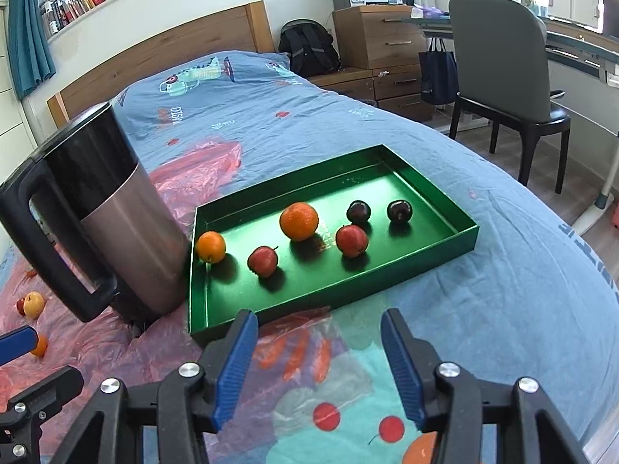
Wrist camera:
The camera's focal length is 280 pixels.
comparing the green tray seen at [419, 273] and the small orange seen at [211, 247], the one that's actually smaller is the small orange.
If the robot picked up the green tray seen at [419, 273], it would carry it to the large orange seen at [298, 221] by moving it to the left in the frame.
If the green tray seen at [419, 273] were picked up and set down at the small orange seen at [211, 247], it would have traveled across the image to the left.
